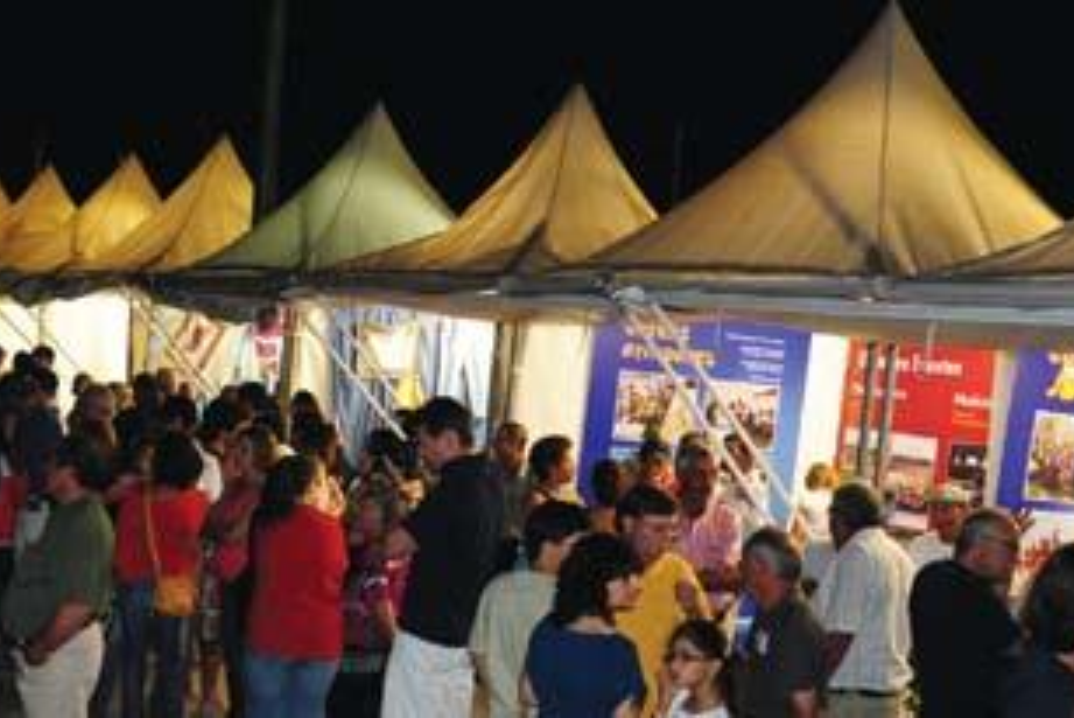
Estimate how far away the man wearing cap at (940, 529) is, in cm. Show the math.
Edges: (957, 483), (919, 566)
Physical size ≈ 39.4 cm
Size in pixels = √((957 - 919)² + (566 - 483)²) = 91 px
Focal length ≈ 2020 px
Depth = focal length × physical size / size in pixels = 2020 × 39.4 / 91 = 874.6 cm
